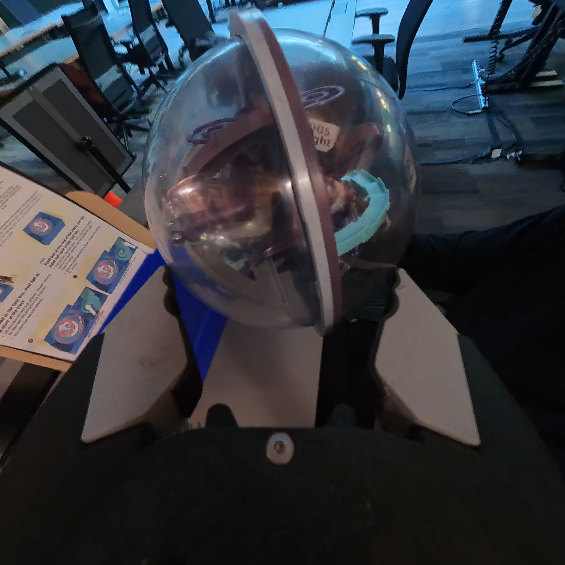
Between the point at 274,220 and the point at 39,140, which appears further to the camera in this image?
the point at 39,140

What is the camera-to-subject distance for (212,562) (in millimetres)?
37

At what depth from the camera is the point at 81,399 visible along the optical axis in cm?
6.2

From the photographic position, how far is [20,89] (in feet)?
2.094

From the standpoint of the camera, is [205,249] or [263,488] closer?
[263,488]

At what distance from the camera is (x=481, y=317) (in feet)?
1.168

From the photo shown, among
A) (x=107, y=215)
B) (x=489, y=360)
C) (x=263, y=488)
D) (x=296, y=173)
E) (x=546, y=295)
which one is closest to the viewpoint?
(x=263, y=488)

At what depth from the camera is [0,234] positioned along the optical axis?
1.353ft

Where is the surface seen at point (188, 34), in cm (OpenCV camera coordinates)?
(-66.6, -176.4, 168.4)

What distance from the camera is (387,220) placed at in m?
0.100

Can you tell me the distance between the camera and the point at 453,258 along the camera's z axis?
45.2cm

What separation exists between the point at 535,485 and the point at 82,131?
1150 mm

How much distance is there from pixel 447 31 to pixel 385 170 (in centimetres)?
469.4

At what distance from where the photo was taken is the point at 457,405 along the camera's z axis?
0.061 meters

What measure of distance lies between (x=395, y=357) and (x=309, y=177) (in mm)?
62

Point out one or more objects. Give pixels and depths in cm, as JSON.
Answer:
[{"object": "maze ball", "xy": [275, 183], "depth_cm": 8.3}]

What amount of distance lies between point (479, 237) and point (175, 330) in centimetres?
52.3

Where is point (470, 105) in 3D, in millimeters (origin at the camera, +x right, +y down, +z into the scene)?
(1670, -1576, 2110)
